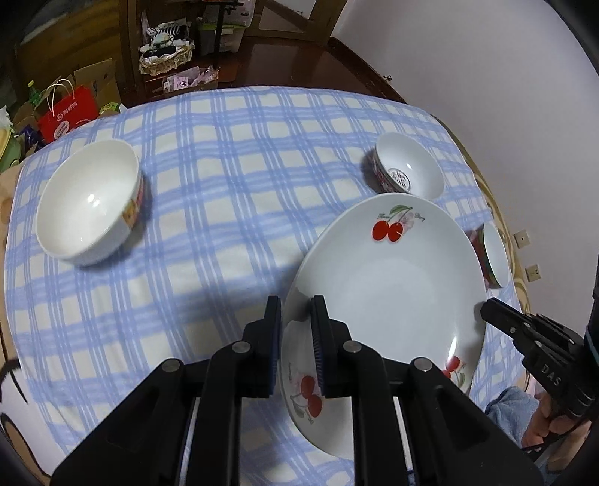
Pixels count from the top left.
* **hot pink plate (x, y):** no hot pink plate in view
* **the cherry plate near (389, 284) vs the point at (446, 119) nearer camera:** cherry plate near (389, 284)
* **distance camera to the point at (377, 79) (cm):** 129.1
